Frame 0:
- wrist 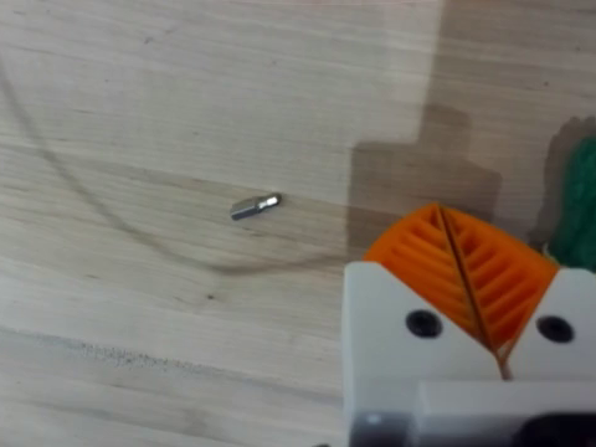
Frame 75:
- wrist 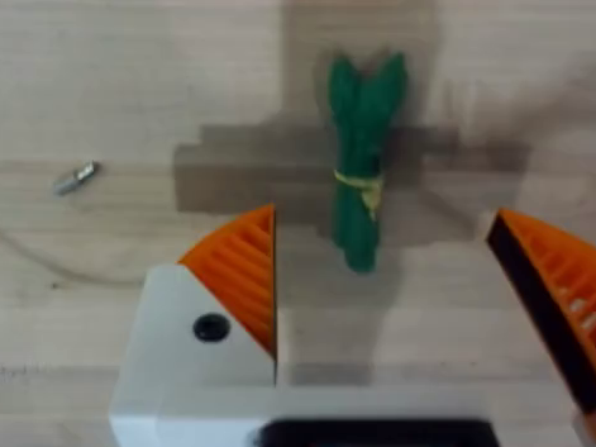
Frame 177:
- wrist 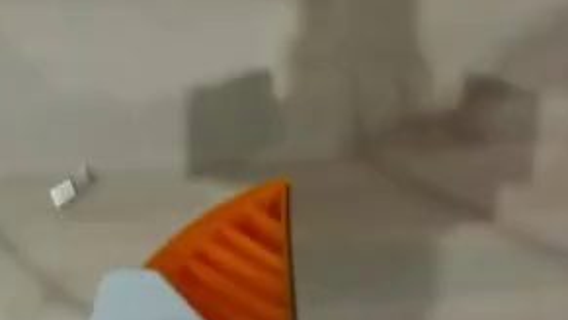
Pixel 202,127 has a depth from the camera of 38.1 cm.
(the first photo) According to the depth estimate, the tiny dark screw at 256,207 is 20.0 cm from the camera.
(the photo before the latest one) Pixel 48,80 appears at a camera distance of 19.4 cm.
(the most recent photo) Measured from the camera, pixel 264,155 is 38.4 cm away.
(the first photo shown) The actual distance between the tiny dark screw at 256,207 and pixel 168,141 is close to 4.5 cm.
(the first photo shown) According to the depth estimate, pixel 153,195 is 21.1 cm from the camera.
